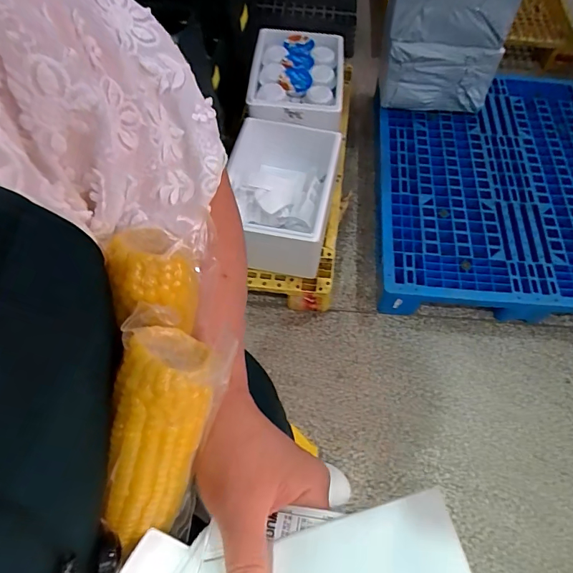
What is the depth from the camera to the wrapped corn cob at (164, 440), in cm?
19.9
